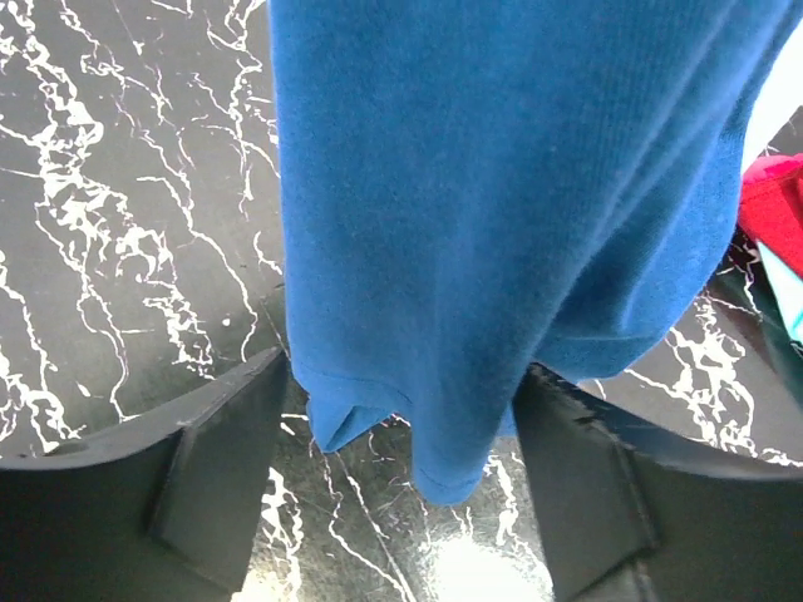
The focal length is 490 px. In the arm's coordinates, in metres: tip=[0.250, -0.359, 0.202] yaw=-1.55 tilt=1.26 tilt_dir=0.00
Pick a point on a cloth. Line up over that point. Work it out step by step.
Cloth: pixel (771, 210)
Spot straight below the gripper: (382, 444)
Offset right in the image ≈ 0.271 m
Offset up in the image ≈ 0.159 m
Image right, in the arm's axes = (cos(yaw), sin(yaw)) = (cos(-1.55), sin(-1.55)) = (0.021, -1.000)
Image up, in the arm's axes = (-sin(yaw), cos(yaw)) = (1.000, 0.021)
Move = offset right × image right + offset up × image up = 0.271 × (0.021, -1.000) + 0.159 × (1.000, 0.021) = (0.165, -0.268) m
New position = tip + move = (0.250, -0.359) + (0.165, -0.268) = (0.415, -0.627) m
Length of the move = √(0.165² + (-0.268)²) = 0.315 m
Lined up before moving (within 0.02 m)? 0.315 ≥ 0.02, so no
